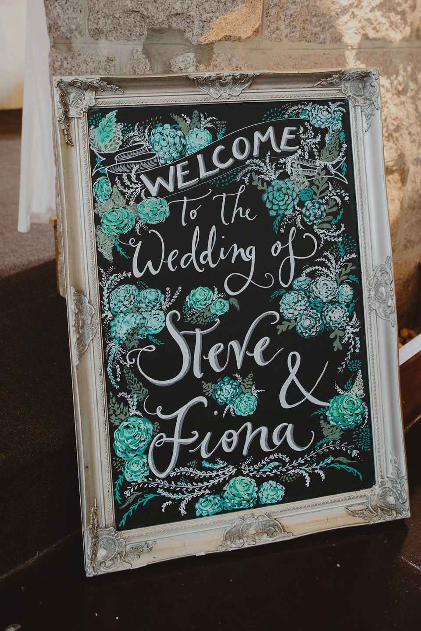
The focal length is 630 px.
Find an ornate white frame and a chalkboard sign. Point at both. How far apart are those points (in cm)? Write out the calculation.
Ornate white frame: pixel (87, 318), depth ~ 123.8 cm
Chalkboard sign: pixel (228, 308), depth ~ 130.5 cm
Offset in the image plane ~ 27.9 cm
Depth offset = 130.5 - 123.8 = 6.7 cm
Total distance = sqrt(offset in the image plane**2 + depth offset**2) = sqrt(27.9**2 + 6.7**2) = 28.7 cm
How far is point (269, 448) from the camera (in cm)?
134.0
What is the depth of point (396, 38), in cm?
178.2
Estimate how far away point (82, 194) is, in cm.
122.1
